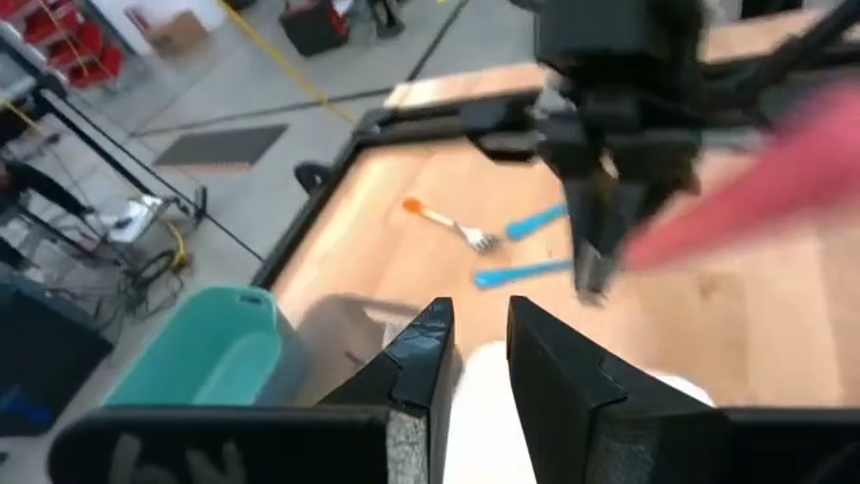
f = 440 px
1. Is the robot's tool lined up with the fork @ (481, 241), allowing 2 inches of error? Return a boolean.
false
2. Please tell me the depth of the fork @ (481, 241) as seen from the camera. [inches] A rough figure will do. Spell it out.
eighteen inches
